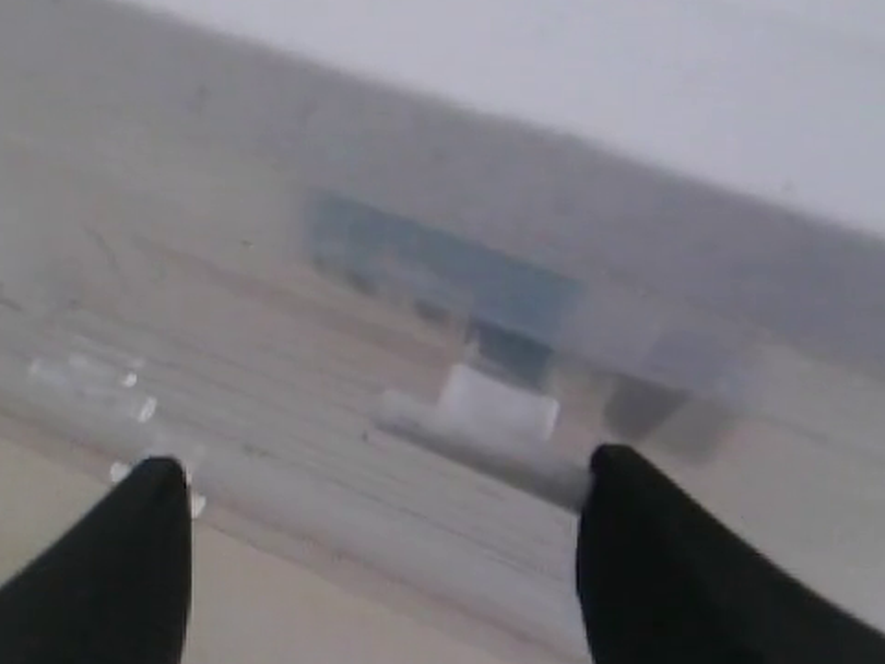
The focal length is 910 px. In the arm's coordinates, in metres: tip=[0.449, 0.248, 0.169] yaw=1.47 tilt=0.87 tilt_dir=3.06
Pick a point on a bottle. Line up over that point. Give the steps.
Bottle: at (434, 264)
Spot straight below the gripper: (386, 663)
Gap right in the image: about 0.006 m
Gap up in the image: about 0.021 m
Image right, in the arm's axes = (cos(yaw), sin(yaw)) = (cos(1.47), sin(1.47)) = (0.101, 0.995)
Image up, in the arm's axes = (-sin(yaw), cos(yaw)) = (-0.995, 0.101)
Move = gap right * image right + gap up * image up = 0.006 * (0.101, 0.995) + 0.021 * (-0.995, 0.101) = (-0.020, 0.008) m
New position = tip + move = (0.449, 0.248) + (-0.020, 0.008) = (0.429, 0.256) m
Distance to move = sqrt((-0.020)^2 + 0.008^2) = 0.022 m
Lined up already (within 0.02 m)? 0.022 >= 0.02, so no
